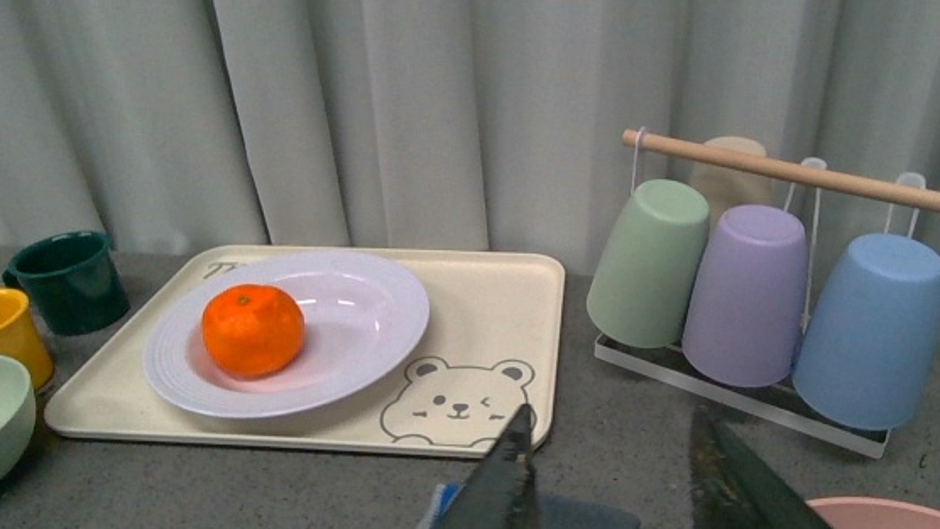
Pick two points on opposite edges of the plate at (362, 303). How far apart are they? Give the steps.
Real span ≈ 22.3 cm
Opposite edges: (144, 372), (427, 297)
Span in pixels = √((427 - 144)² + (372 - 297)²) = 293 px
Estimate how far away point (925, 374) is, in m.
0.41
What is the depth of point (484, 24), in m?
0.59
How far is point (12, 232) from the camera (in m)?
0.72
